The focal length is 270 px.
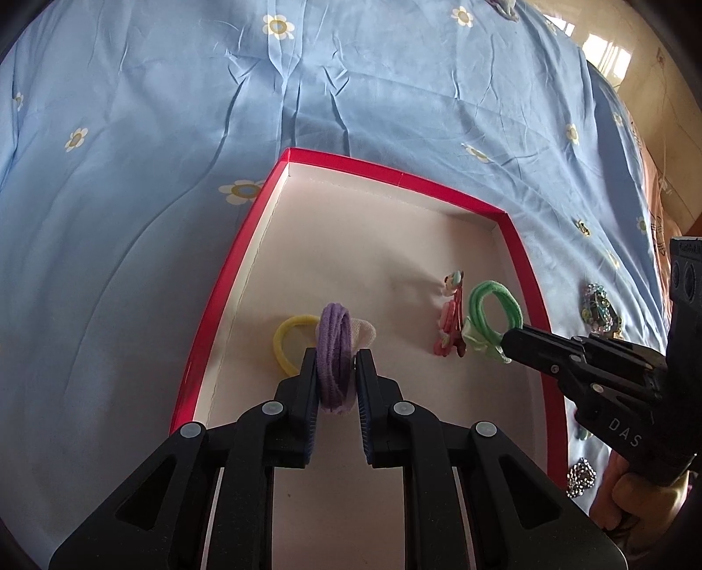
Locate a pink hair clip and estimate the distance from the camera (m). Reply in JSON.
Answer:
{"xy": [450, 320], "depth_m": 0.152}

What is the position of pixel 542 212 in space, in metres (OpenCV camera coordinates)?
(0.263, -0.098, 0.266)

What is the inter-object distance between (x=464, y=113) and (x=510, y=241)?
261mm

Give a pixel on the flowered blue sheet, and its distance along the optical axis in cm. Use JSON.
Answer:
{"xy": [307, 88], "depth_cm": 28.4}

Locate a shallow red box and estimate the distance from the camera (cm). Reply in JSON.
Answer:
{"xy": [228, 281], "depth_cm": 12.9}

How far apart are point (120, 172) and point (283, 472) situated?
1.003ft

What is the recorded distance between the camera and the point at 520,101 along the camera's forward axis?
32.2 cm

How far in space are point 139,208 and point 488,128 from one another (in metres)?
0.473

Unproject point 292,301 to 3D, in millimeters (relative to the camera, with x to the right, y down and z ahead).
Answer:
(-26, 8, 153)

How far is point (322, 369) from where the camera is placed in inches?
4.09

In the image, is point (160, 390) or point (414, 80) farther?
point (414, 80)

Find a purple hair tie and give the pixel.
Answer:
[336,342]

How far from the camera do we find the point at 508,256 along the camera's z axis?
0.675ft

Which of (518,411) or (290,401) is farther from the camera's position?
(518,411)

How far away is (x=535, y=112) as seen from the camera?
12.98 inches

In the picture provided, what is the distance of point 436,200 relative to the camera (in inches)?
8.61

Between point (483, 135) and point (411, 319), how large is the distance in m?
0.349

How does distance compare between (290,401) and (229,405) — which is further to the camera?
(229,405)

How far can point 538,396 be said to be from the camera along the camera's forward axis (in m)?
0.139

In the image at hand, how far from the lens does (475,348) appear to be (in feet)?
0.480

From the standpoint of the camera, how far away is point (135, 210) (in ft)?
0.551

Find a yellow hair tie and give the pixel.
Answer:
(288, 340)
